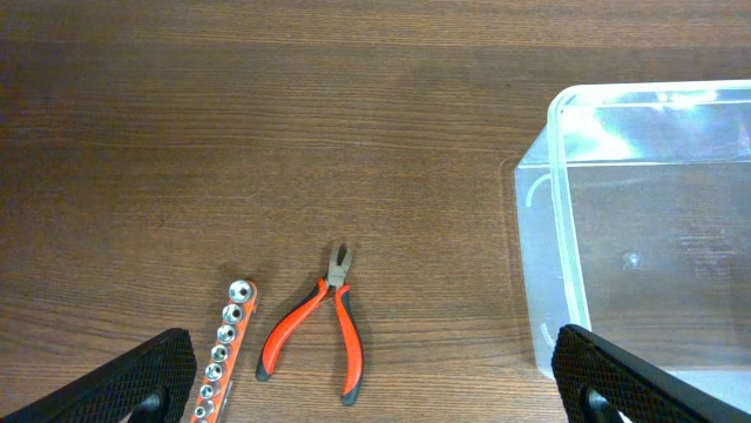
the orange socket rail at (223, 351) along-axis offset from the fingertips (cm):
12.5
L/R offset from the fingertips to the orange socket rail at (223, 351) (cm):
10.7 to the left
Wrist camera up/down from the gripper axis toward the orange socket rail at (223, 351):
down
